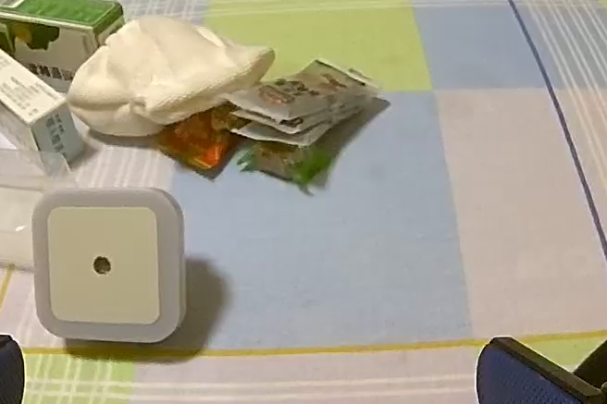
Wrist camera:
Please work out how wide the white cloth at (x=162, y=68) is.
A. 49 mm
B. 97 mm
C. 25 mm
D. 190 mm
B
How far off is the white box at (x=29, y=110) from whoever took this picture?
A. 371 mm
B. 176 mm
A
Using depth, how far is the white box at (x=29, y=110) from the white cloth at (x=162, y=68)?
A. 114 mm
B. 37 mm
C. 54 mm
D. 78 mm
D
